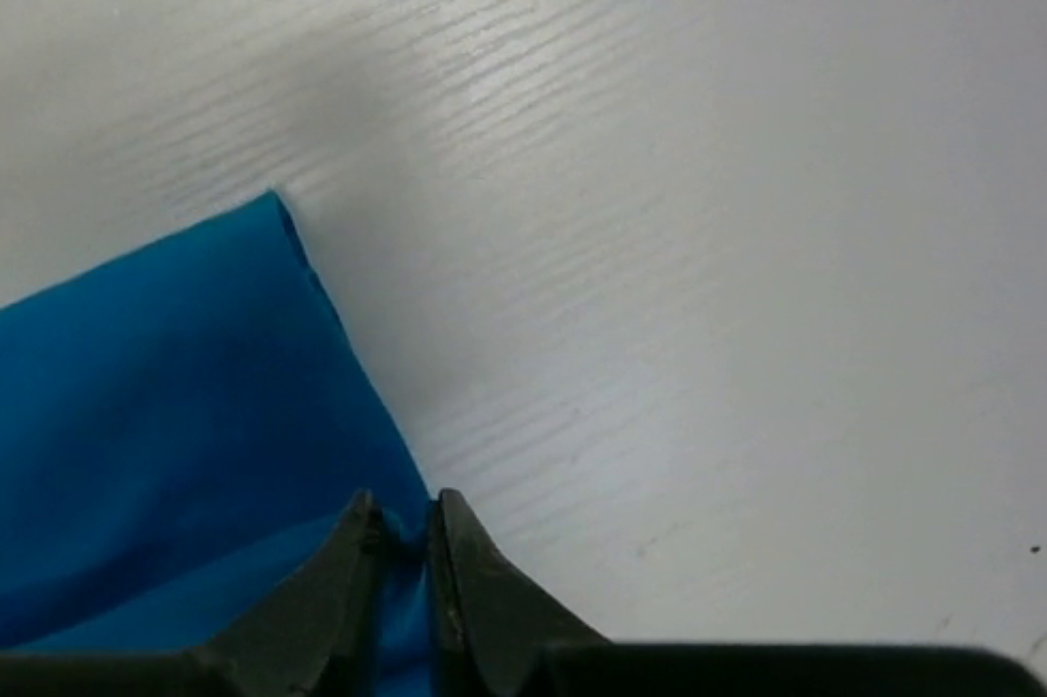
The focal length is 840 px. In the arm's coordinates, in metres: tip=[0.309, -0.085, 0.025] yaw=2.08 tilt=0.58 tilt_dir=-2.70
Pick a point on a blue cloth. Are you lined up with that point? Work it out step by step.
Blue cloth: pixel (92, 469)
Going straight down, the gripper lands at: (393, 440)
Error right in the image ≈ -0.063 m
Error up in the image ≈ -0.002 m
Image right, in the arm's axes = (cos(yaw), sin(yaw)) = (cos(2.08), sin(2.08)) = (-0.487, 0.873)
Image up, in the arm's axes = (-sin(yaw), cos(yaw)) = (-0.873, -0.487)
Move = error right * image right + error up * image up = -0.063 * (-0.487, 0.873) + (-0.002) * (-0.873, -0.487) = (0.032, -0.054) m
Target = tip + move = (0.309, -0.085) + (0.032, -0.054) = (0.341, -0.139) m
Length of the move = sqrt(0.032^2 + (-0.054)^2) = 0.063 m
Lined up (within 0.02 m)? 0.063 >= 0.02, so no
